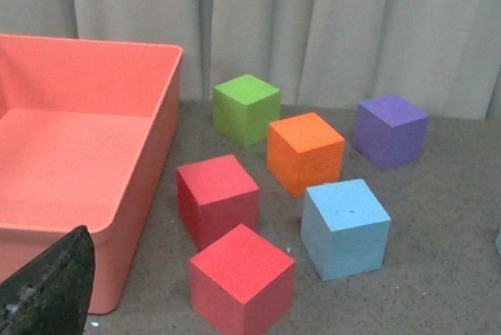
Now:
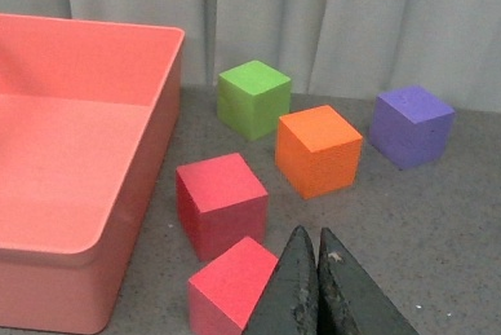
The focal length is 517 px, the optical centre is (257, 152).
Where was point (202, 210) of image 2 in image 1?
[201, 203]
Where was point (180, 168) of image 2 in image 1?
[180, 168]
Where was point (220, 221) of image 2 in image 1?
[217, 214]
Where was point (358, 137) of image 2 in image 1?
[341, 139]
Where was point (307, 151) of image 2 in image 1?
[295, 153]
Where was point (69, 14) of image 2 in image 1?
[76, 34]
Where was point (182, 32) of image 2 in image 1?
[180, 50]
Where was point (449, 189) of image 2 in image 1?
[426, 186]
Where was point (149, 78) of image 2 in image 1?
[150, 91]
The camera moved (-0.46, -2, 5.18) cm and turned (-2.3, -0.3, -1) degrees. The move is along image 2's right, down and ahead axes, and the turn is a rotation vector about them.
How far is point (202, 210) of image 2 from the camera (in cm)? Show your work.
In image 1: (201, 203)
Lens distortion: small
Without the rotation = (201, 203) rotated by (2.3, 0.3, 1) degrees = (203, 181)
Disparity in y = 181 − 210 = -29 px
Pixels from centre = 181 − 152 = 29 px
Depth = (focal length × move down − pixels from centre × move ahead) ÷ disparity = (517 × (-2) − 29 × 5.18) ÷ (-29) = (-1034 − 150.22) ÷ (-29) = -1184.22 ÷ (-29) = 40.8 cm
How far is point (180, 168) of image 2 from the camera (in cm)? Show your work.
In image 1: (180, 168)
Lens distortion: small
Without the rotation = (180, 168) rotated by (2.3, 0.3, 1) degrees = (183, 146)
Disparity in y = 146 − 168 = -22 px
Pixels from centre = 146 − 152 = -6 px
Depth = (focal length × move down − pixels from centre × move ahead) ÷ disparity = (517 × (-2) − (-6) × 5.18) ÷ (-22) = (-1034 − (-31.08)) ÷ (-22) = -1002.92 ÷ (-22) = 45.6 cm
